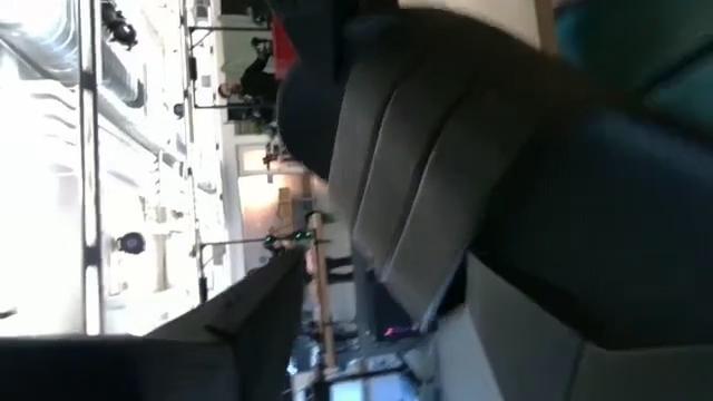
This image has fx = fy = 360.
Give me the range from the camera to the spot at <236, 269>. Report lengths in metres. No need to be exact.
4.2
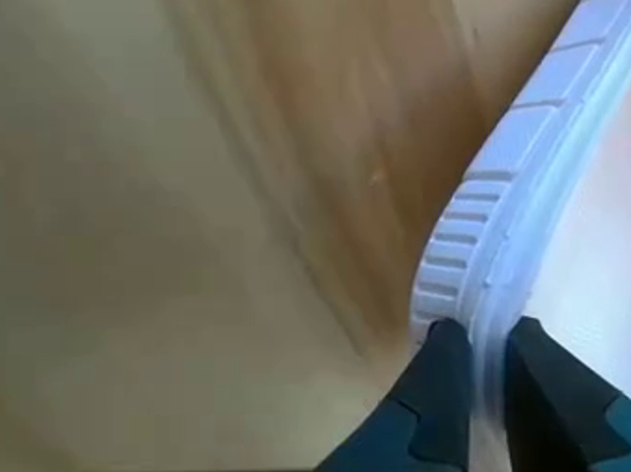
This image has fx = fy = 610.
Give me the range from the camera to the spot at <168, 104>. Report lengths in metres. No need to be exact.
0.1
